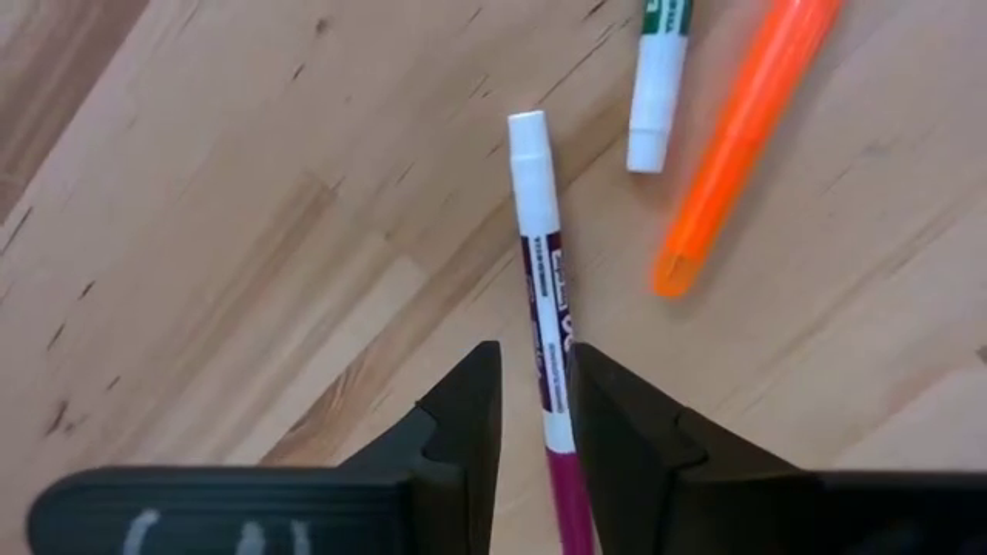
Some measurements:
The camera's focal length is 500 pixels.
Q1. How far is the orange marker at (748, 139) from the fingertips, broken down into sideways, up-down and forward-back?
A1. Right: 4.8 centimetres, then up: 4.7 centimetres, then forward: 2.3 centimetres

Q2. If the gripper moves 5 centimetres in the direction it points, is it still short of the magenta marker at (542, 292), or not?
A2. No

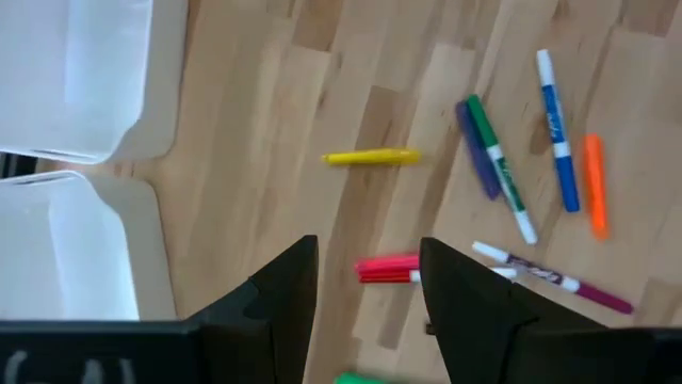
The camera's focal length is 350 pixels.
Q3. How far is the pink marker at (390, 261) from the fingertips, broken down into sideways, up-down and forward-back?
A3. Right: 3.2 centimetres, then down: 10.6 centimetres, then forward: 17.4 centimetres

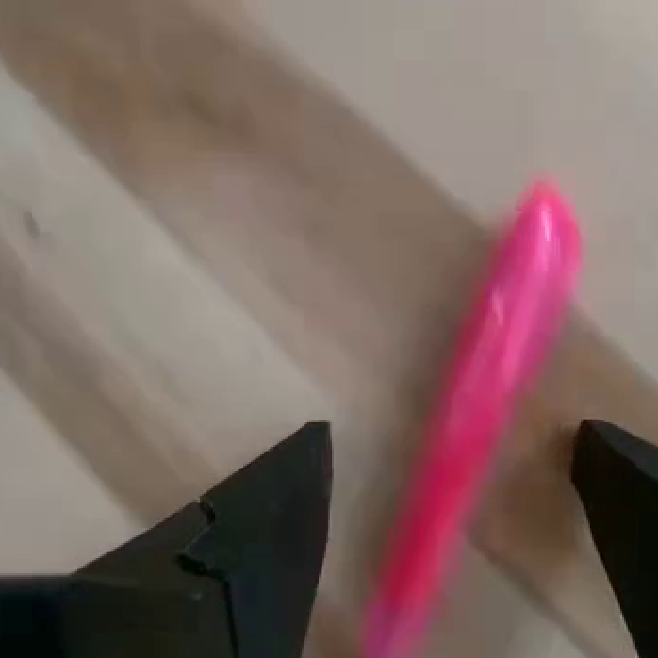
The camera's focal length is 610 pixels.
Q4. How far is the pink marker at (479, 415) from the fingertips, broken down into sideways, up-down and forward-back?
A4. Right: 0.2 centimetres, then up: 1.0 centimetres, then back: 0.9 centimetres

